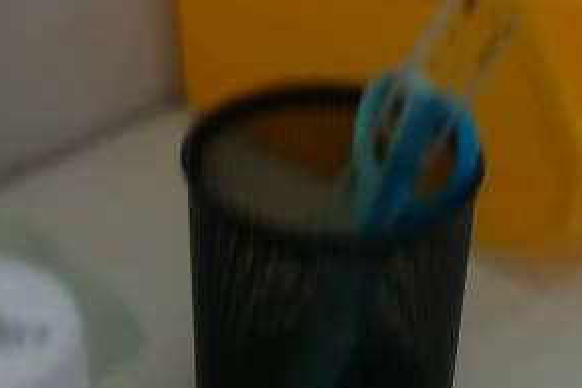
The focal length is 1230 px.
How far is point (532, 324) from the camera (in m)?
0.441
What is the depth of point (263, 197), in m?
0.370
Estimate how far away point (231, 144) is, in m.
0.357
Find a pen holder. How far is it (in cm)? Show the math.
Position in the image: (326, 326)
Edge pixels: (192, 295), (461, 295)
Span in the image = 461 − 192 = 269 px
Real span ≈ 7.5 cm
Depth = focal length × real span ÷ span in the image = 1230 × 7.5 ÷ 269 = 34.3 cm
